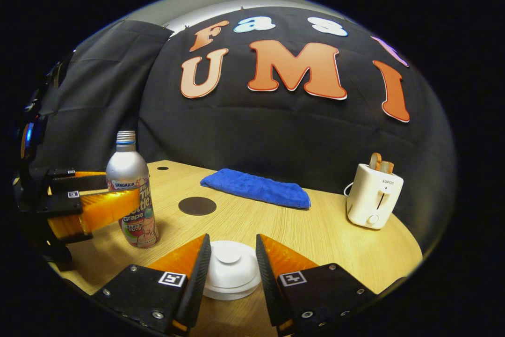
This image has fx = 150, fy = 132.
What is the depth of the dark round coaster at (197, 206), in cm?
37.1
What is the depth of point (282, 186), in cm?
46.9
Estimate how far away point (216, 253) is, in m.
0.13
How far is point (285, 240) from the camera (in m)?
0.24
